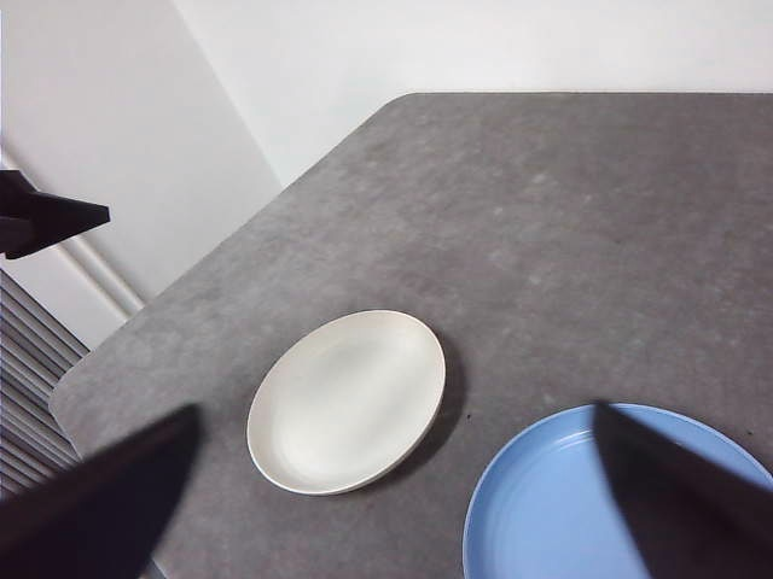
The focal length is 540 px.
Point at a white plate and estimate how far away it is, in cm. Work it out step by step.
Position in the image: (349, 397)
Opposite edges: (262, 473), (433, 333)
Size in pixels = √((433 − 262)² + (473 − 333)²) = 221 px
Actual size ≈ 19.9 cm
Distance = focal length × actual size ÷ size in pixels = 540 × 19.9 ÷ 221 = 48.6 cm
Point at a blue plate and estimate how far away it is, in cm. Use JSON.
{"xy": [568, 508], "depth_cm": 37.9}
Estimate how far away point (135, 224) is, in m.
1.317
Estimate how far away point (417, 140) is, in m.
0.872
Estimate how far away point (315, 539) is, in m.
0.438
